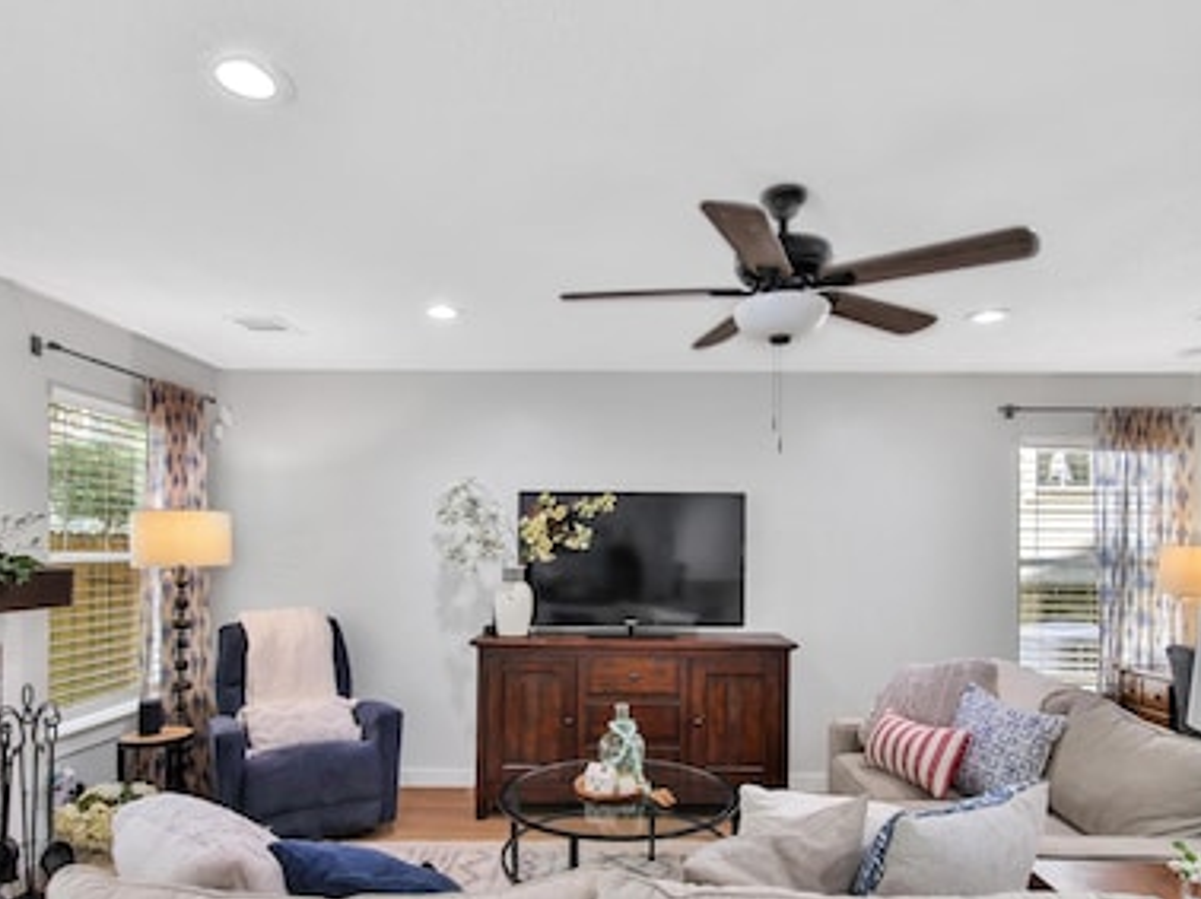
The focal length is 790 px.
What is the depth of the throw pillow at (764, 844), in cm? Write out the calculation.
Opposite edges: (686, 857), (858, 871)
Actual span ≈ 36.0 cm
Apparent span = √((858 − 686)² + (871 − 857)²) = 173 px
Depth = focal length × actual span ÷ apparent span = 790 × 36.0 ÷ 173 = 164.4 cm
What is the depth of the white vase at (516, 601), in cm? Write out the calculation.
Opposite edges: (514, 564), (514, 637)
Actual span ≈ 41.2 cm
Apparent span = 637 − 564 = 73 px
Depth = focal length × actual span ÷ apparent span = 790 × 41.2 ÷ 73 = 445.9 cm
